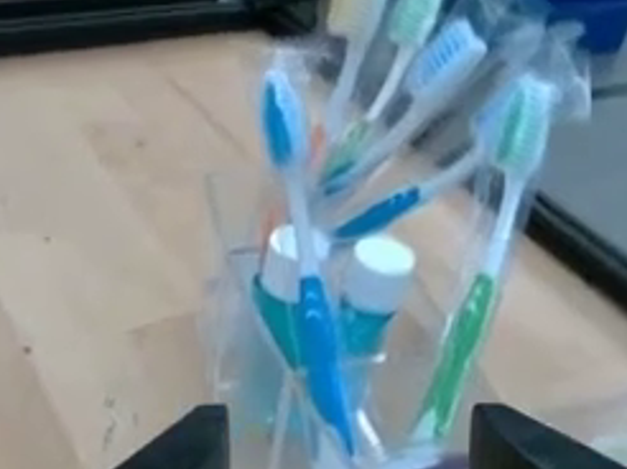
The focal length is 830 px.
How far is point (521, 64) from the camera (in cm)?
26.9
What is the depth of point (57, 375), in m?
0.366
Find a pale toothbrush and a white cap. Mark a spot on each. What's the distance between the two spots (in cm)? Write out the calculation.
Pale toothbrush: at (516, 113), depth ≈ 26.7 cm
White cap: at (381, 263), depth ≈ 29.6 cm
Gap across the image ≈ 6.2 cm
Depth gap = 29.6 - 26.7 = 2.9 cm
Total distance = √(gap across the image² + depth gap²) = √(6.2² + 2.9²) = 6.8 cm
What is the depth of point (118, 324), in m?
0.398
